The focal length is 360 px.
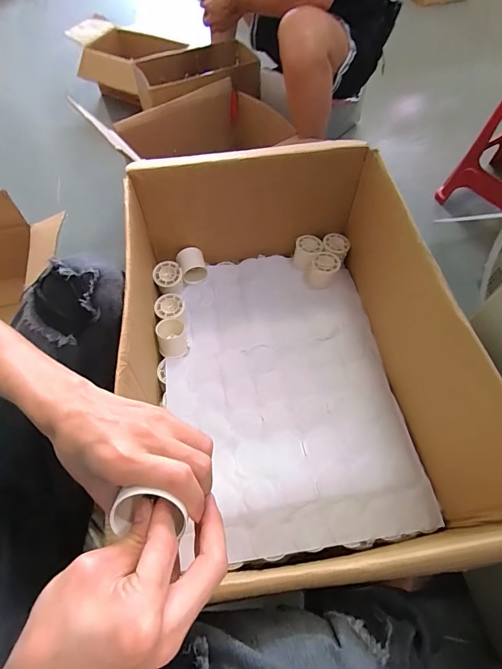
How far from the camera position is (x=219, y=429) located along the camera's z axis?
0.582 m

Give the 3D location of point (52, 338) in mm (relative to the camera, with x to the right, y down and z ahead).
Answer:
(-224, 4, 405)

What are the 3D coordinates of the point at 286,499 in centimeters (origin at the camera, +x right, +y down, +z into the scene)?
(5.3, 24.7, 53.6)

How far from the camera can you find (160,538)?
21.6 cm

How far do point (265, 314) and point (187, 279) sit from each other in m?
0.175

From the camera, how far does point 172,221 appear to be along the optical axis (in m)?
0.667

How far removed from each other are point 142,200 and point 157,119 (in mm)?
622

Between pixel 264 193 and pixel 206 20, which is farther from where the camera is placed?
pixel 206 20

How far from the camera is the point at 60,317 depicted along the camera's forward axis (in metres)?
0.414

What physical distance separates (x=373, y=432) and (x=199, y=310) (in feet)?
1.237

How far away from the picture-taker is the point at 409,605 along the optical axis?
0.387 metres

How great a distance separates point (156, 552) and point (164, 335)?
0.440 meters

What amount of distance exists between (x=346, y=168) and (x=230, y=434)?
49.9cm

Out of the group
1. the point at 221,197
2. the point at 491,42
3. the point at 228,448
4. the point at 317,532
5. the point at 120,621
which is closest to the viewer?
the point at 120,621

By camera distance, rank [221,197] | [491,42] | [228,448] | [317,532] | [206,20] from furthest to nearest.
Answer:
[491,42]
[206,20]
[221,197]
[228,448]
[317,532]

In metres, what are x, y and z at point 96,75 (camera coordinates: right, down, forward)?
(-0.619, -1.041, 1.436)

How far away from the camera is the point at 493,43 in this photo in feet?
5.437

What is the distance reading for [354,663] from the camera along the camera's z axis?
0.886 feet

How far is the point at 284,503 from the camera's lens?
53.3 centimetres

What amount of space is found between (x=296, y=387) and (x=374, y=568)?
0.336m

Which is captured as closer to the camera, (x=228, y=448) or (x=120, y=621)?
(x=120, y=621)

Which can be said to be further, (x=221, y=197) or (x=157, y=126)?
(x=157, y=126)

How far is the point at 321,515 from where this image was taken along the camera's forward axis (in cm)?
52.7
